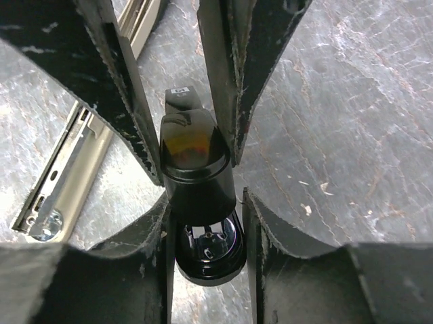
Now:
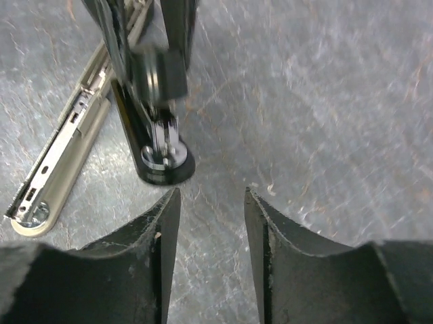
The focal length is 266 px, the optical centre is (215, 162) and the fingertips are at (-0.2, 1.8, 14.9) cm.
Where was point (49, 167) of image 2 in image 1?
[58, 172]
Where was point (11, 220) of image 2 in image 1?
[25, 232]
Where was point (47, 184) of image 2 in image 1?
[58, 192]
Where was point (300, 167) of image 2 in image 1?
[364, 158]
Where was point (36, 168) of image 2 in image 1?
[45, 173]
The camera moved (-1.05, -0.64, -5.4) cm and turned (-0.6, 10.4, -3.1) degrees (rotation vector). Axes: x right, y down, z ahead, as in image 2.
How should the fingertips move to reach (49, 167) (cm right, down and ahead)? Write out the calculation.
Match in image 1: (58, 172)
Lens distortion: small
With the camera's turn undone = (58, 172) rotated by (0.6, -10.4, 3.1) degrees = (-16, 159)
Parallax in x = -16 - 49 = -65 px
Pixels from centre = -16 - 215 = -231 px
Depth = (focal length × move right - pixels from centre × move ahead) / parallax = (266 × (-1.05) - (-231) × (-5.4)) / (-65) = (-279.3 - 1247.4) / (-65) = -1526.7 / (-65) = 23.5 cm
Right of the camera ≈ -14.9 cm
Down from the camera ≈ 0.4 cm
From the fingertips = (right, down, depth) - fingertips = (-14.9, 0.4, 23.5) - (-0.2, 1.8, 14.9) = (-14.7, -1.4, 8.6) cm
Between the fingers? no
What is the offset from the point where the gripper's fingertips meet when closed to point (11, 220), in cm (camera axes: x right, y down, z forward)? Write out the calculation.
Match in image 1: (25, 232)
Lens distortion: small
With the camera's turn undone = (25, 232) rotated by (0.6, -10.4, 3.1) degrees = (-63, 227)
Parallax in x = -63 - 11 = -74 px
Pixels from centre = -63 - 215 = -278 px
Depth = (focal length × move right - pixels from centre × move ahead) / parallax = (266 × (-1.05) - (-278) × (-5.4)) / (-74) = (-279.3 - 1501.2) / (-74) = -1780.5 / (-74) = 24.1 cm
Right of the camera ≈ -18.8 cm
Down from the camera ≈ 5.3 cm
From the fingertips = (right, down, depth) - fingertips = (-18.8, 5.3, 24.1) - (-0.2, 1.8, 14.9) = (-18.6, 3.5, 9.2) cm
Between the fingers? no
